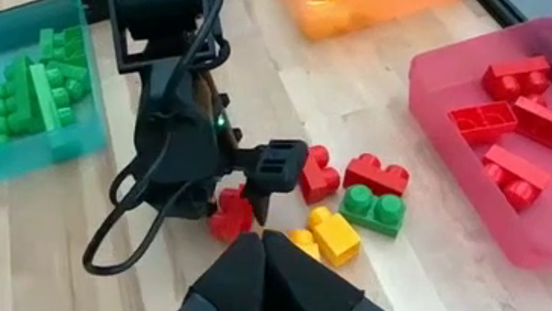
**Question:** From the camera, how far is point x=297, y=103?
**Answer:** 632 mm

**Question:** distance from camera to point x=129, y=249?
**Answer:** 528 mm

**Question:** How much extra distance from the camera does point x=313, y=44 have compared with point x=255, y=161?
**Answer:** 243 mm

